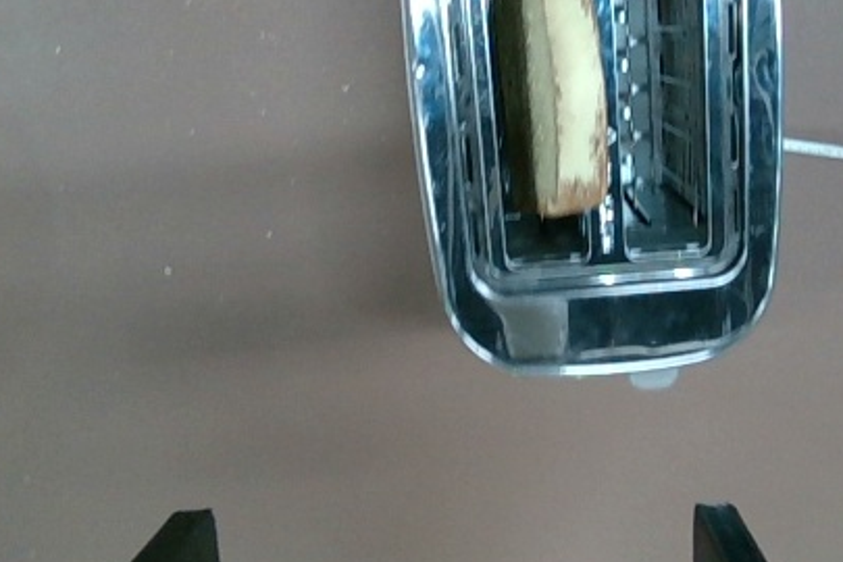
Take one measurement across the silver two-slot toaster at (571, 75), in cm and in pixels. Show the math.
Actual span ≈ 15.7 cm
Opposite edges: (408, 84), (782, 65)
Span in pixels = √((782 − 408)² + (84 − 65)²) = 374 px
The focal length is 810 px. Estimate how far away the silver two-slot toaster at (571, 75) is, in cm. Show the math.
Distance from the camera = focal length × actual span / span in pixels = 810 × 15.7 / 374 = 34.0 cm
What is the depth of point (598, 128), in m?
0.30
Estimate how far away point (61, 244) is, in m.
0.53
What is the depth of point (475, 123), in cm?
33.7
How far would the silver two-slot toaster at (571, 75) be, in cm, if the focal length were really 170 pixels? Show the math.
Distance from the camera = focal length × actual span / span in pixels = 170 × 15.7 / 374 = 7.1 cm
